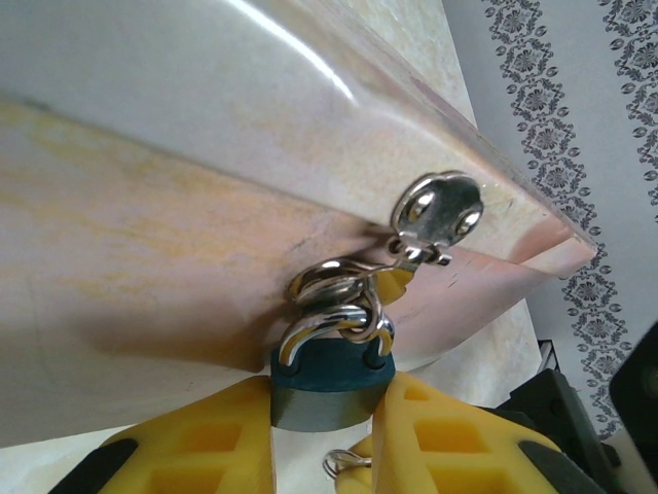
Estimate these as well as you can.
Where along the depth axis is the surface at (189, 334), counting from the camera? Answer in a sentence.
The distance between the lens and the surface at (189, 334) is 75 millimetres.
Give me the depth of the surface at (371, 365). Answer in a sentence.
Along the camera's viewing axis, the surface at (371, 365) is 82 millimetres out.
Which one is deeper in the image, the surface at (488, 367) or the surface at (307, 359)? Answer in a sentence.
Depth comparison of the surface at (307, 359) and the surface at (488, 367): the farther is the surface at (488, 367).
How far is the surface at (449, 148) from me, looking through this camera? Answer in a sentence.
The surface at (449, 148) lies at roughly 56 millimetres from the camera.
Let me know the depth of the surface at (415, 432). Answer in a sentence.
The distance between the lens and the surface at (415, 432) is 68 millimetres.
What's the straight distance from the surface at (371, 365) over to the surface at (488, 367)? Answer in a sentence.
The actual distance between the surface at (371, 365) and the surface at (488, 367) is close to 423 millimetres.
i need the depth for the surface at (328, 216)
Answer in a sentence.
In camera coordinates, the surface at (328, 216) has a depth of 61 millimetres.
